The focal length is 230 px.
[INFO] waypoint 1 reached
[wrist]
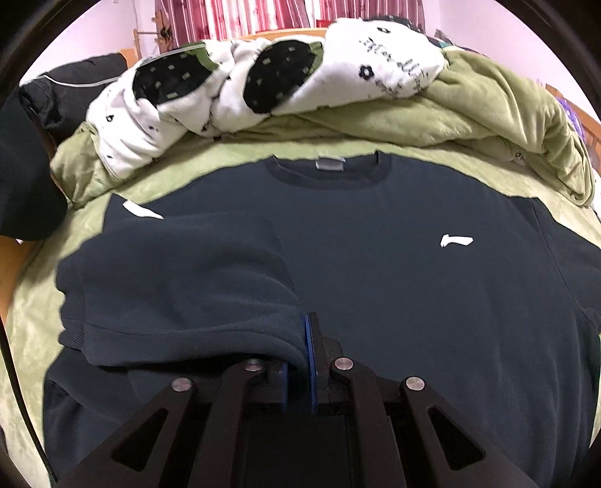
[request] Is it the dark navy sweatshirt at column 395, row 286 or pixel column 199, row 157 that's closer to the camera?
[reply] dark navy sweatshirt at column 395, row 286
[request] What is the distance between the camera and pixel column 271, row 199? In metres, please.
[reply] 0.242
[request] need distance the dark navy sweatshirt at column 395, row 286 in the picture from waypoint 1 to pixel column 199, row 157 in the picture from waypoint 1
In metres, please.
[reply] 0.384
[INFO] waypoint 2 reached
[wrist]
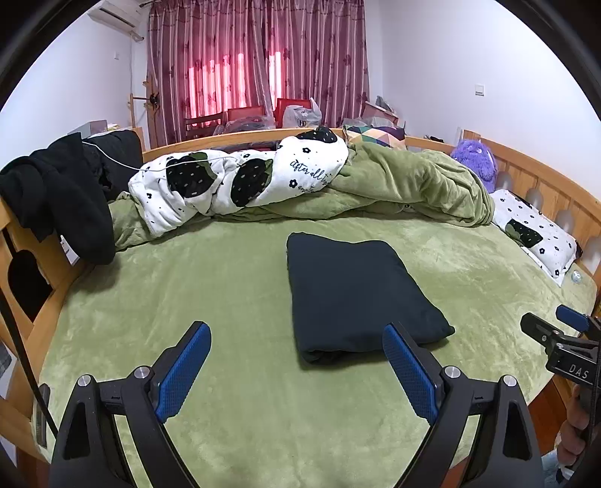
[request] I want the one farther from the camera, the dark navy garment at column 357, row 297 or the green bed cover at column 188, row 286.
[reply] green bed cover
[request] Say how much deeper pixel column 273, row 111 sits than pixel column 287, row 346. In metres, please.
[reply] 1.511
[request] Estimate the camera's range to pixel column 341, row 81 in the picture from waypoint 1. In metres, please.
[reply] 0.257
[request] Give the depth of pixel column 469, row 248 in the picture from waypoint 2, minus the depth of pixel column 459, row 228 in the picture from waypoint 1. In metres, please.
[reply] 0.412
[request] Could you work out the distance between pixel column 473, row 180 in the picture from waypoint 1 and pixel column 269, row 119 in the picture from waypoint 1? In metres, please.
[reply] 0.348
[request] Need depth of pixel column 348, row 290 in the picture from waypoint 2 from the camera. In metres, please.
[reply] 0.400
